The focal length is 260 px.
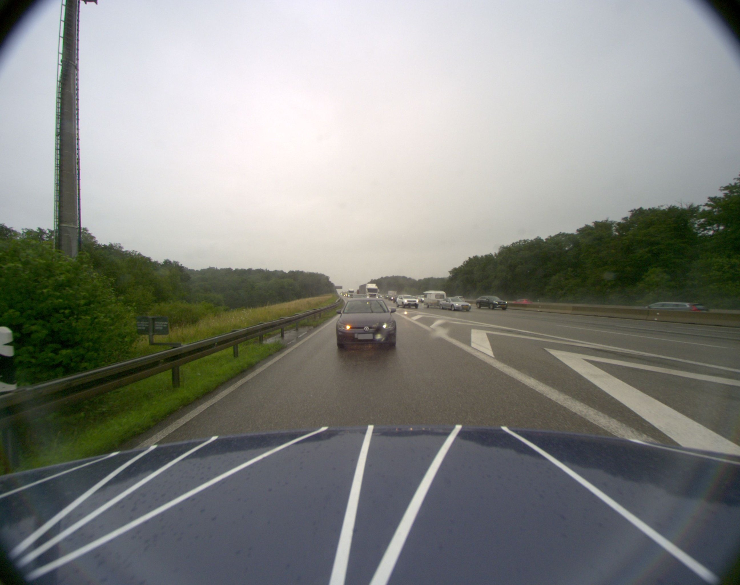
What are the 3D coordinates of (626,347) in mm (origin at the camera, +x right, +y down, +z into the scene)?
(8023, 1623, 8178)

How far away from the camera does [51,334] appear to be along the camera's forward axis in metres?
3.12

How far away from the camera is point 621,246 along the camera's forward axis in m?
59.3

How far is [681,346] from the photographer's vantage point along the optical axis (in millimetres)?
8503

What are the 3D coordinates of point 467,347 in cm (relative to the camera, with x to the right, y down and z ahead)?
(287, 155, 774)

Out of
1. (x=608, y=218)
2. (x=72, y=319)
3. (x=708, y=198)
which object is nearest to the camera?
(x=72, y=319)

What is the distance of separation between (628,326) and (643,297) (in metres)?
55.9

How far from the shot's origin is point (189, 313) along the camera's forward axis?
62.6 feet

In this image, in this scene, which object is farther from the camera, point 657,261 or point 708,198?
point 657,261

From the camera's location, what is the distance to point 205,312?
2241cm

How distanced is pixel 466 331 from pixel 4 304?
1159 cm

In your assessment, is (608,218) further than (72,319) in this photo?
Yes

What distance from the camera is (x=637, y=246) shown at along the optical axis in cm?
5942

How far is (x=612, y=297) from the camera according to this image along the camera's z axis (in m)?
58.1

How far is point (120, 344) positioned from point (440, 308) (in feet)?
94.4

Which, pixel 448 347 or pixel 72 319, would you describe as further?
pixel 448 347

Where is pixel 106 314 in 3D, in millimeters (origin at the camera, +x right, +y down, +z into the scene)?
(-4034, 281, 3948)

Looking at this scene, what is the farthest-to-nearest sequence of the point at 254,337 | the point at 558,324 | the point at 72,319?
the point at 558,324
the point at 254,337
the point at 72,319

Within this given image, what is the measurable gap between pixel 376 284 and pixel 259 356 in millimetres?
54172

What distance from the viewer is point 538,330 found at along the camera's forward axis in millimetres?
11782

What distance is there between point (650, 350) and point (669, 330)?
9.69 metres

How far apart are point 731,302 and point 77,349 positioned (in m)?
73.7

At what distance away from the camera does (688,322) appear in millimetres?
17200
